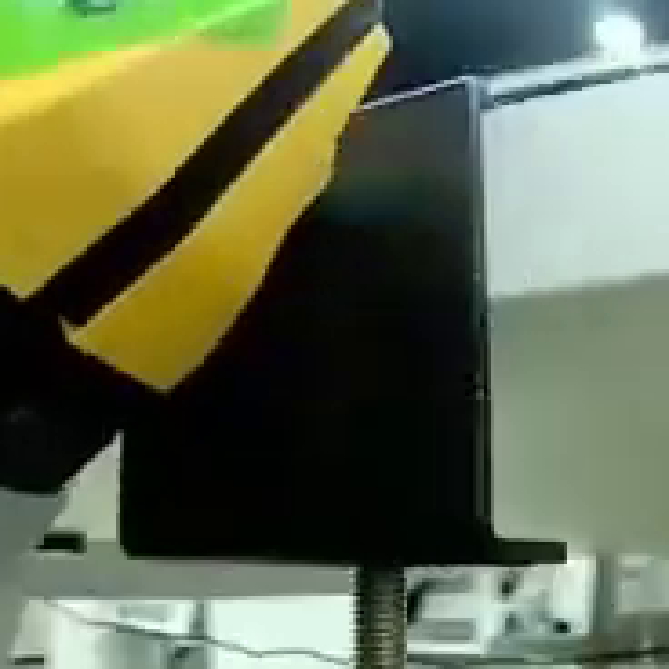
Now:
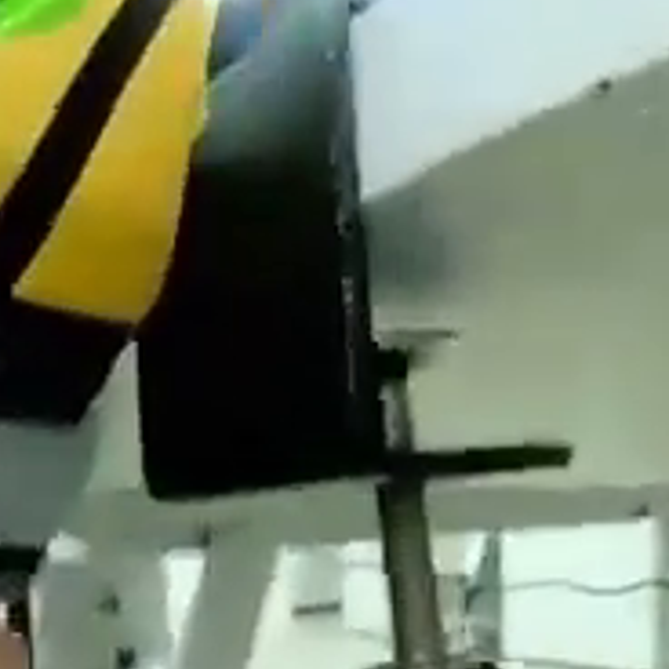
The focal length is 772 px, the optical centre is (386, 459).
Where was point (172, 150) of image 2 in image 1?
[282, 211]
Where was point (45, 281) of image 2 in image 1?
[106, 329]
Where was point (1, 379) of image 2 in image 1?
[10, 434]
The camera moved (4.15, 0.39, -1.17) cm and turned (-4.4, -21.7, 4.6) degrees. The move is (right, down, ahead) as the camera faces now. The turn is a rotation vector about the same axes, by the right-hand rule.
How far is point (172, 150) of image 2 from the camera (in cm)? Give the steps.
Match in image 1: (282, 211)
Lens distortion: too large to triangulate
Estimated depth ≈ 8.4 cm
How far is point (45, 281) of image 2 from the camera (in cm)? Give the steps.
Match in image 1: (106, 329)
Lens distortion: too large to triangulate
Estimated depth ≈ 8.7 cm
